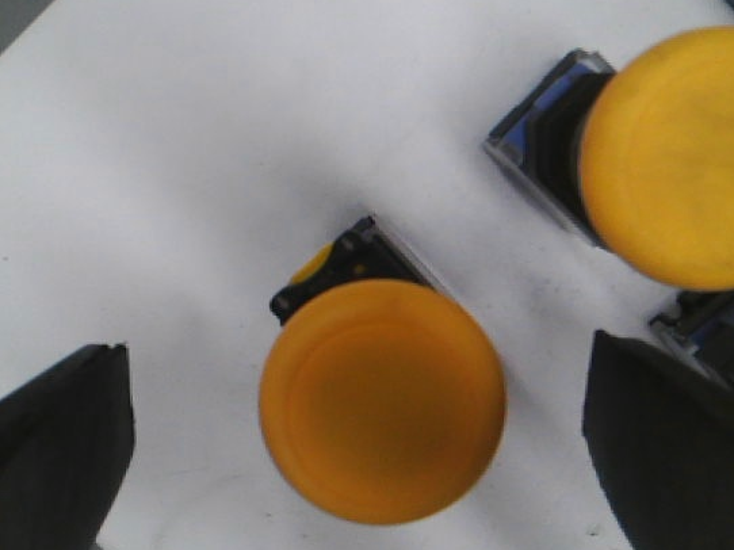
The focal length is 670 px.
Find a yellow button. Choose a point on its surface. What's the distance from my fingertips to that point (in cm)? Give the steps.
Where the fingertips would meet: pixel (356, 425), depth ≈ 11.6 cm
Yellow button: pixel (382, 398), depth ≈ 10.1 cm
Forward = object depth - fingertip depth = 10.1 - 11.6 = -1.5 cm
Right of the fingertips ≈ 0.4 cm
Down from the fingertips ≈ -0.8 cm
Distance = √(forward² + right² + down²) = √((-1.5)² + 0.4² + (-0.8)²) = 1.7 cm
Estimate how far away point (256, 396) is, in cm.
18.2
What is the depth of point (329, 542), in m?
0.187
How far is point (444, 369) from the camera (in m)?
0.100
